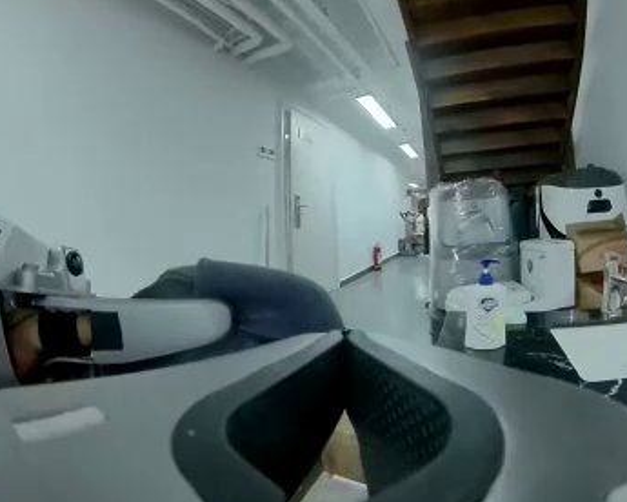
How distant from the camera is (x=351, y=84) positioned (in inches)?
99.38

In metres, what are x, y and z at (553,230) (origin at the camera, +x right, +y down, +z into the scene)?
(1.420, -0.069, 1.276)

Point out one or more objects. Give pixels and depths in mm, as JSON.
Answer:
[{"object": "soap dispenser", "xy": [487, 310], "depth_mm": 521}]

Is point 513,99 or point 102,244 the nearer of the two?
point 102,244

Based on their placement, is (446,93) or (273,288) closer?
(273,288)

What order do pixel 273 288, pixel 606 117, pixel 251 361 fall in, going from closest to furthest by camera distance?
pixel 251 361
pixel 273 288
pixel 606 117

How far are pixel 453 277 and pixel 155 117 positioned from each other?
2101 millimetres

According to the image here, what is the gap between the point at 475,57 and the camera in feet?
4.686

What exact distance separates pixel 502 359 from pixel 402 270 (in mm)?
3668

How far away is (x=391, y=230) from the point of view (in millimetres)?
4639

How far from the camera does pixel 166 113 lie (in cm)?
151.7

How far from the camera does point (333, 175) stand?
3156 mm

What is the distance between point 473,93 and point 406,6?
34.12 inches

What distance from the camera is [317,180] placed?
9.440ft

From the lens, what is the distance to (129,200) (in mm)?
1418

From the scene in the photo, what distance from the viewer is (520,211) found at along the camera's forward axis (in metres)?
1.942

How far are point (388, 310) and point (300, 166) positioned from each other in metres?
1.615

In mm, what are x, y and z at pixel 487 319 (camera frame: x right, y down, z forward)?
(367, 160, 523)
